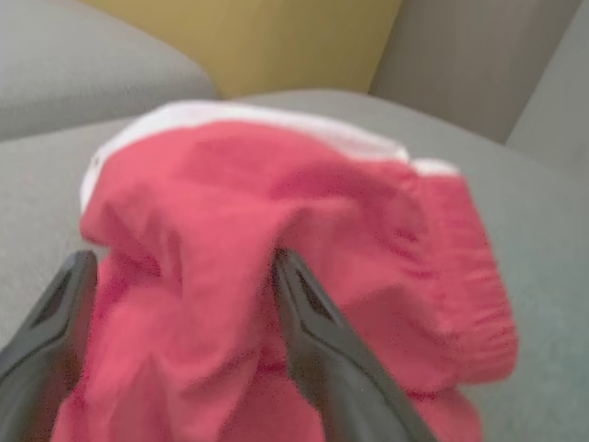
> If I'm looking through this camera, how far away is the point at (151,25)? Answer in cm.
76 cm
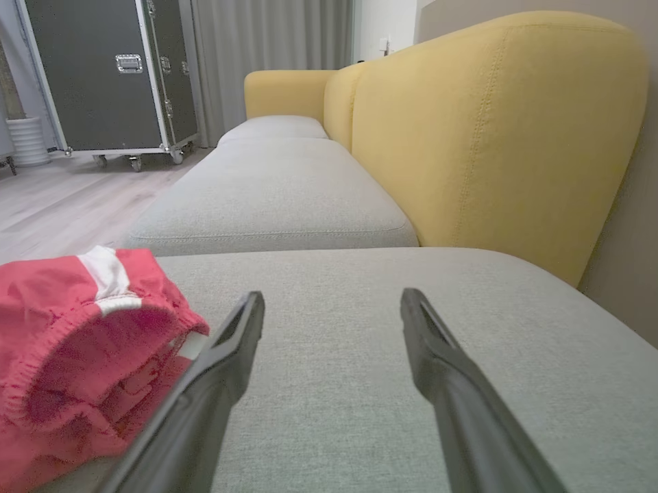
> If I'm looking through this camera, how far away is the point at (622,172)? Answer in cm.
57 cm
